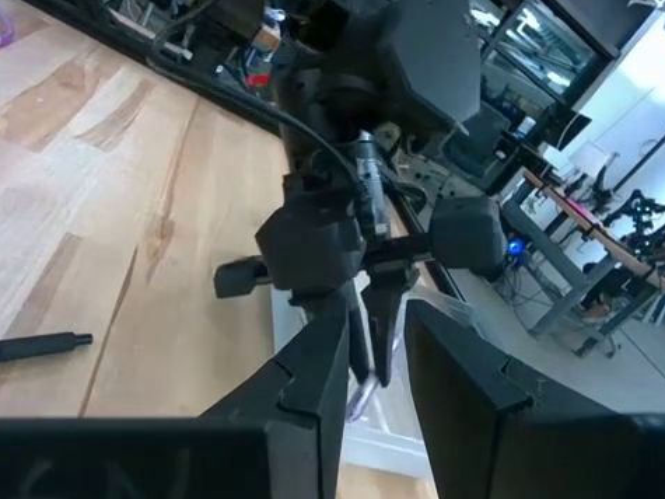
The depth at pixel 249,189 is 51.0 cm.
Relative to the camera, pixel 480,142 sits at a depth of 395.6 cm.
Relative to the camera, pixel 224,174 sits at a depth of 50.2 cm.
The nearer to the camera, of pixel 248,83 and pixel 206,201, is pixel 206,201.
The estimated distance from pixel 224,174 to pixel 206,201 is 7.4 cm.
From the lens, pixel 525,245 is about 333.4 cm away.
From the look of it, pixel 462,156 is 407.0 cm from the camera.
